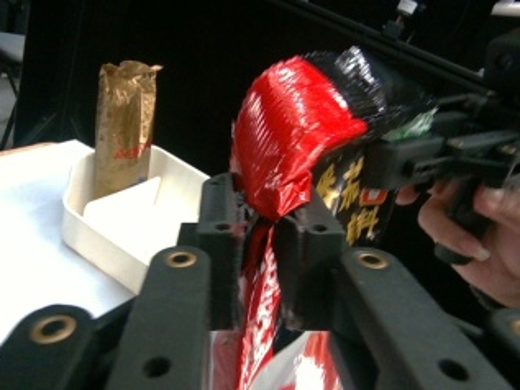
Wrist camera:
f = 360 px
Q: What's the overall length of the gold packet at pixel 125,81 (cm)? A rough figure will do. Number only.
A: 14
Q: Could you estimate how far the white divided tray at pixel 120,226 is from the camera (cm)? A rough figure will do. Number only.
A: 41
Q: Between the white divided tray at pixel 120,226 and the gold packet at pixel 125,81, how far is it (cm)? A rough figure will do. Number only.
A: 16
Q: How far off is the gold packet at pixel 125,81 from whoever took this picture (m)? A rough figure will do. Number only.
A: 0.35
